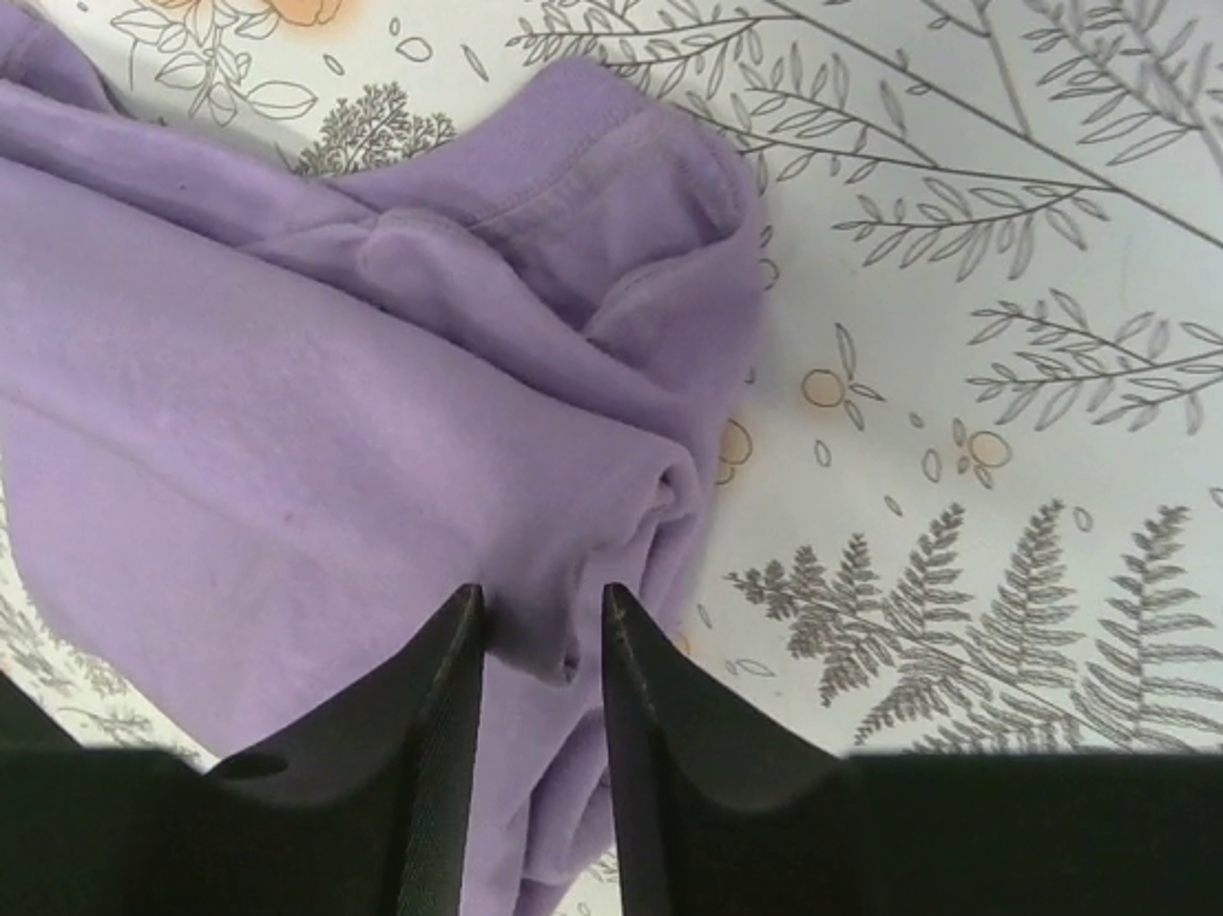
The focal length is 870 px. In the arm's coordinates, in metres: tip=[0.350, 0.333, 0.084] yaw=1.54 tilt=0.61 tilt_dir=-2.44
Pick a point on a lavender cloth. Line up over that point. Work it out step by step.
Lavender cloth: at (299, 408)
Going straight down, the gripper lands at: (563, 577)
Offset right in the picture: about -0.052 m
Offset up in the picture: about 0.025 m
Picture right, in the arm's axes = (cos(yaw), sin(yaw)) = (cos(1.54), sin(1.54)) = (0.031, 1.000)
Picture up, in the arm's axes = (-sin(yaw), cos(yaw)) = (-1.000, 0.031)
Move = offset right * picture right + offset up * picture up = -0.052 * (0.031, 1.000) + 0.025 * (-1.000, 0.031) = (-0.027, -0.051) m
Goal = tip + move = (0.350, 0.333) + (-0.027, -0.051) = (0.323, 0.282) m
Length of the move = sqrt((-0.027)^2 + (-0.051)^2) = 0.058 m
Lined up before the move (within 0.02 m)? 0.058 >= 0.02, so no
